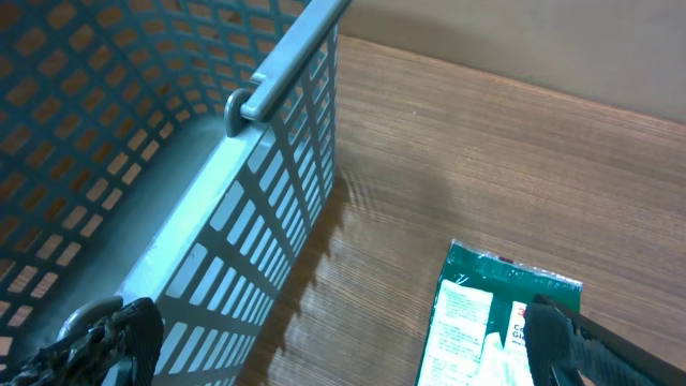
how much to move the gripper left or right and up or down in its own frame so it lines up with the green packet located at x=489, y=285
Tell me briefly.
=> Move the gripper 150 mm right and 171 mm down.
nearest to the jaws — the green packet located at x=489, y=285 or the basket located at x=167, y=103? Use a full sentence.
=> If you compare the green packet located at x=489, y=285 and the basket located at x=167, y=103, the one nearest the gripper jaws is the green packet.
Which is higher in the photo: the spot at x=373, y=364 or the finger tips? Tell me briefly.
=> The finger tips are higher in the photo.
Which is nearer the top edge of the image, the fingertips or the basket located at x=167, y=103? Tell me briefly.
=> The basket located at x=167, y=103 is nearer the top of the image than the fingertips.
